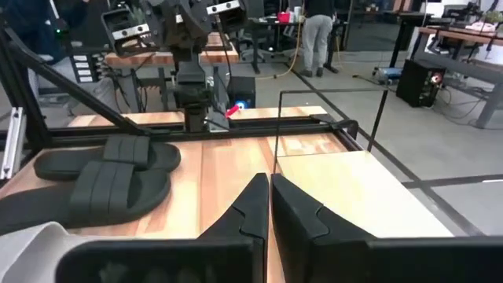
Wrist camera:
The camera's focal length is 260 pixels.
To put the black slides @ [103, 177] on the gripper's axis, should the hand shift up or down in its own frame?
down
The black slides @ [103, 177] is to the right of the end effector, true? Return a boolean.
false
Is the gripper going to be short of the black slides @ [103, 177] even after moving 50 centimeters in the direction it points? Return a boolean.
false
